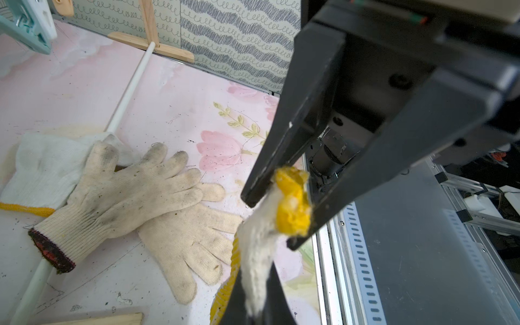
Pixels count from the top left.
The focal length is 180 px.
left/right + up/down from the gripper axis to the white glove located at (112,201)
20.9cm to the left; 8.4cm down
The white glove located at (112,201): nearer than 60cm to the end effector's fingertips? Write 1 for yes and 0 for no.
1
